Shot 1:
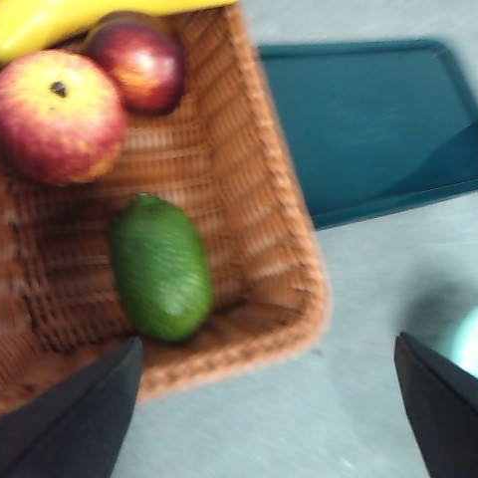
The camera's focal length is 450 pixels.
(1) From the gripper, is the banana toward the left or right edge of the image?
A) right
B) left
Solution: B
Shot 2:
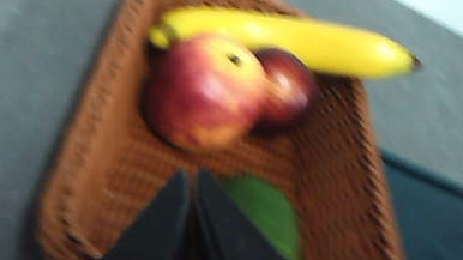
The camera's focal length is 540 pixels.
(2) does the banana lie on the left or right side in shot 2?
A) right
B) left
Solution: A
